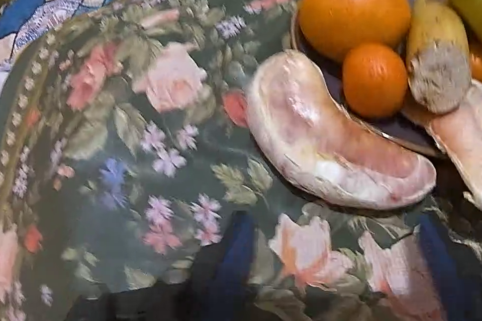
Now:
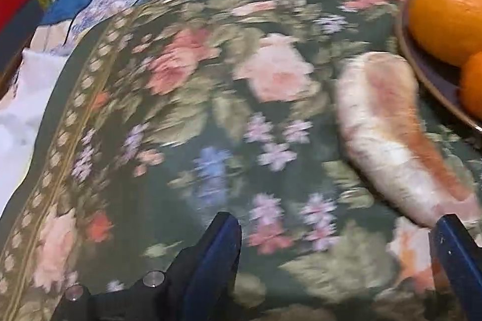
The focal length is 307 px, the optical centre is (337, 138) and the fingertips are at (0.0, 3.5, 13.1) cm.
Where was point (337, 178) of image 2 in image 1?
[224, 179]
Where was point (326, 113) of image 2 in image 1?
[215, 117]
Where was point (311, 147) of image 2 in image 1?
[199, 151]
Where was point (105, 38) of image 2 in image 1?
[38, 56]
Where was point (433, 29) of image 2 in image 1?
[323, 27]
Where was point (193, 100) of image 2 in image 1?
[99, 115]
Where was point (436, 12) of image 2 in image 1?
[327, 10]
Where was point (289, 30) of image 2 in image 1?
[190, 38]
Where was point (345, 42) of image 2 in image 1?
[239, 45]
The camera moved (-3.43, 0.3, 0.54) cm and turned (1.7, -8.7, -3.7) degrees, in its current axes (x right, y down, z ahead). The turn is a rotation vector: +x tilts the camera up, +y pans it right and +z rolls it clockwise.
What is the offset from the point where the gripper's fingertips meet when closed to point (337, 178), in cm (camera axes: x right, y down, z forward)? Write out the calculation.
Match in image 1: (224, 179)
Lens distortion: too large to triangulate
Estimated depth ≈ 13.7 cm
Right of the camera = (x - centre x) × depth / focal length = (337 - 337) × 13.7 / 307 = 0.0 cm
Down from the camera = (y - centre y) × depth / focal length = (178 - 138) × 13.7 / 307 = 1.8 cm
Offset = (right, down, depth) - fingertips = (0.0, 1.8, 13.7) - (0.0, 3.5, 13.1) = (0.0, -1.7, 0.6) cm
Between the fingers? maybe
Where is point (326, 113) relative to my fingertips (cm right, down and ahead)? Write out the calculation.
Match in image 1: (215, 117)
Lens distortion: too large to triangulate
Estimated depth ≈ 15.4 cm
Right of the camera = (x - centre x) × depth / focal length = (326 - 337) × 15.4 / 307 = -0.6 cm
Down from the camera = (y - centre y) × depth / focal length = (113 - 138) × 15.4 / 307 = -1.3 cm
Offset = (right, down, depth) - fingertips = (-0.6, -1.3, 15.4) - (0.0, 3.5, 13.1) = (-0.6, -4.8, 2.3) cm
Between the fingers? no
